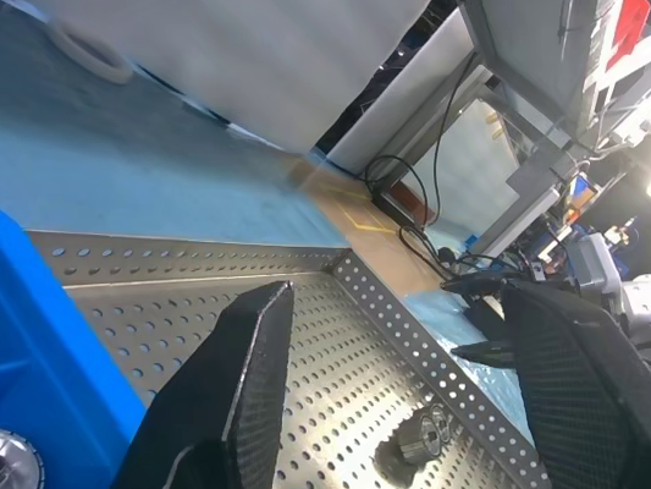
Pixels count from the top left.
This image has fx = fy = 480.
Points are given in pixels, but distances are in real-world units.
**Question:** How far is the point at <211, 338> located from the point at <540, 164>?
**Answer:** They're about 109.6 cm apart.

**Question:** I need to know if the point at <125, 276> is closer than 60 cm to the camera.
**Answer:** Yes

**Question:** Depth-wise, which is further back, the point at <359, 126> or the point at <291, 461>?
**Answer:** The point at <359, 126> is deeper.

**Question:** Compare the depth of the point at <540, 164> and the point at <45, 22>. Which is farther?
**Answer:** The point at <540, 164> sits farther back.

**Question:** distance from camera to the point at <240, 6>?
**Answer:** Somewhere near 66.9 cm.

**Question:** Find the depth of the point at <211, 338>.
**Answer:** It's 7.8 cm away.

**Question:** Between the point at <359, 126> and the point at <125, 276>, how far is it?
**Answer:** It's about 82.4 cm.

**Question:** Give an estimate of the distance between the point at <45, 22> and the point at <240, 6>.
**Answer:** Approximately 24.5 cm.

